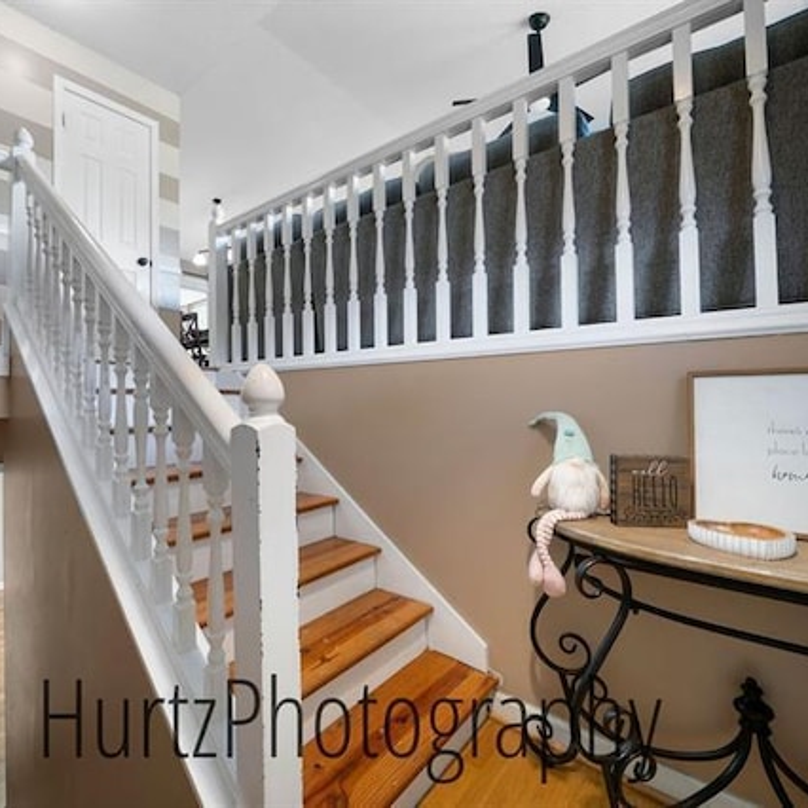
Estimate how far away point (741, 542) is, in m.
0.99
